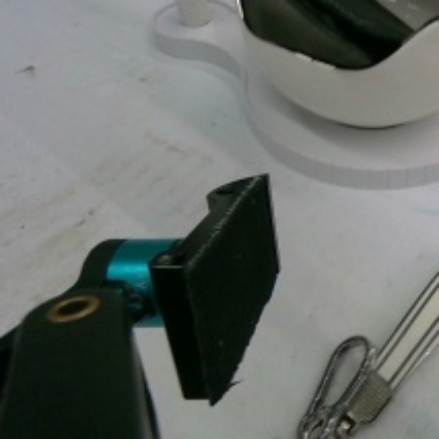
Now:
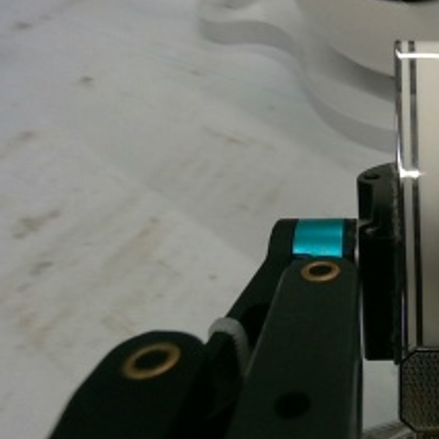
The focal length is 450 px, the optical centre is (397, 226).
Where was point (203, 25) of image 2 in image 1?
[155, 37]
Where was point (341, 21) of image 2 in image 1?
[282, 68]
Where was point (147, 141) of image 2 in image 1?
[90, 138]
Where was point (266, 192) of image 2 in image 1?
[200, 199]
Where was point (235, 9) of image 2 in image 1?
[189, 27]
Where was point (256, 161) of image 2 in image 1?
[194, 171]
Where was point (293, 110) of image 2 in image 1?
[233, 129]
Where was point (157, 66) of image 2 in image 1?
[106, 68]
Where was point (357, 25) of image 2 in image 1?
[295, 74]
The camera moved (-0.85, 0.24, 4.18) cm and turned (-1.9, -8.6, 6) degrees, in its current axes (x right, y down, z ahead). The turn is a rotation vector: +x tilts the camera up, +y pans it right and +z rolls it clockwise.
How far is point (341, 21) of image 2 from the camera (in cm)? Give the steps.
Match in image 1: (282, 68)
Lens distortion: small
Corrected for the turn = (282, 68) rotated by (1.9, 8.6, -6) degrees = (335, 65)
Disparity in y = 65 - 21 = 44 px
Pixels from centre = 65 - 226 = -161 px
Depth = (focal length * move down - pixels from centre * move ahead) / disparity = (450 * 0.24 - (-161) * 4.18) / 44 = (108 - (-672.98)) / 44 = 780.98 / 44 = 17.7 cm
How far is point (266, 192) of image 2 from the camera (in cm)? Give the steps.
Match in image 1: (200, 199)
Lens distortion: small
Corrected for the turn = (200, 199) rotated by (1.9, 8.6, -6) degrees = (273, 202)
Disparity in y = 202 - 192 = 10 px
Pixels from centre = 202 - 226 = -24 px
Depth = (focal length * move down - pixels from centre * move ahead) / disparity = (450 * 0.24 - (-24) * 4.18) / 10 = (108 - (-100.32)) / 10 = 208.32 / 10 = 20.8 cm
